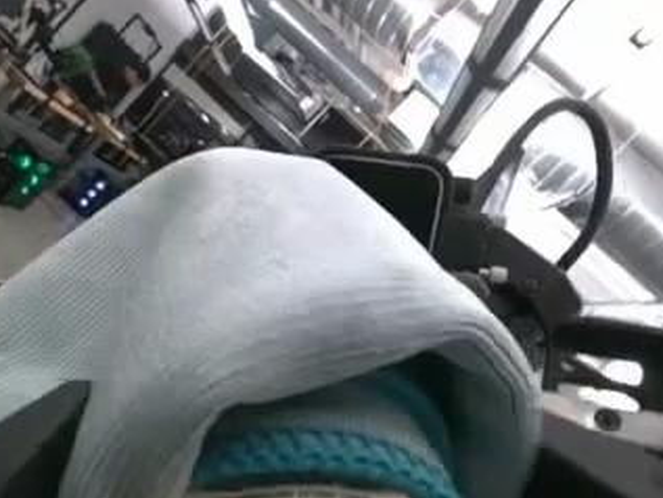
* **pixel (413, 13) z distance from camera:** 14.1 ft
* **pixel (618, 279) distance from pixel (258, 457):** 14.3 ft
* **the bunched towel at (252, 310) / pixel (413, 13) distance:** 14.7 ft
